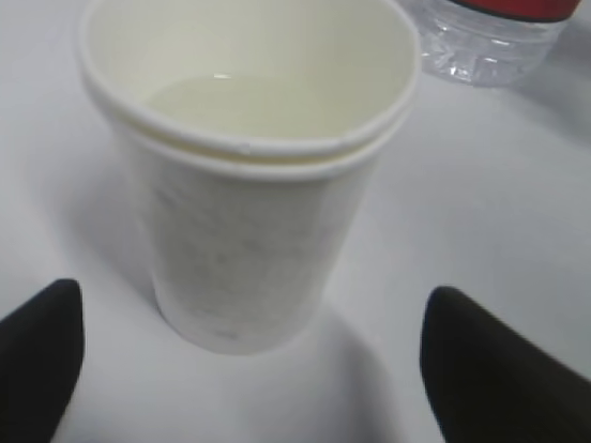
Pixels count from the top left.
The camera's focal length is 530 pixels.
how far left right up down to get on the bottle
[m] Answer: 0.101 m to the right and 0.056 m up
How far ahead along the tool axis is the bottle from the TCP? [m] Answer: 0.134 m
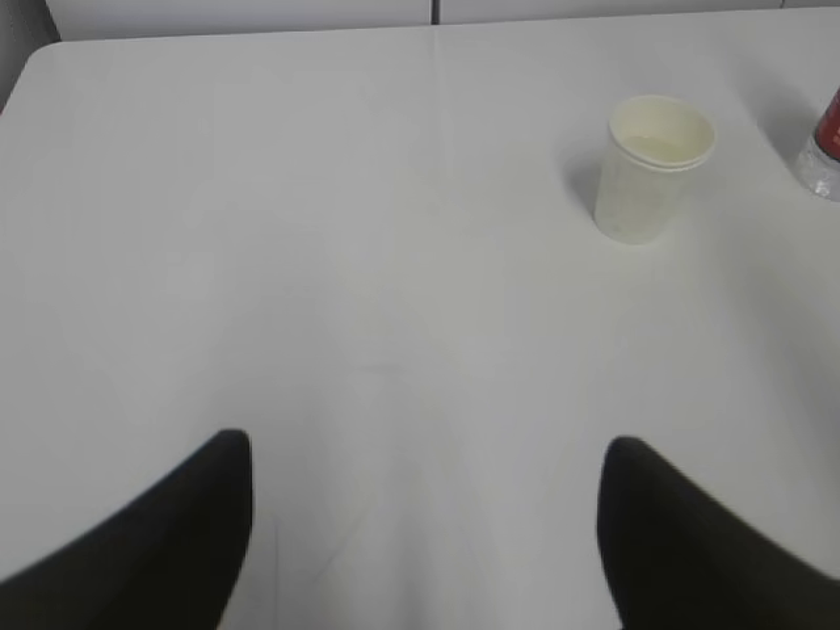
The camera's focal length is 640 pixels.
how far left right up down to get on the cup
[m] Answer: 0.160 m to the right and 0.013 m up
How far ahead along the tool axis is the cup from the TCP? [m] Answer: 0.352 m
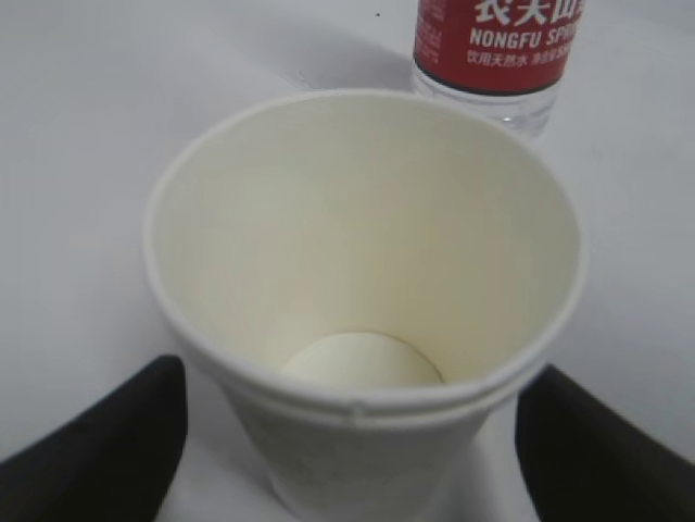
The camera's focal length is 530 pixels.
how far left right up down to get on the bottle
[m] Answer: 0.050 m to the right and 0.066 m up
How far ahead along the tool axis is the cup from the TCP? [m] Answer: 0.023 m
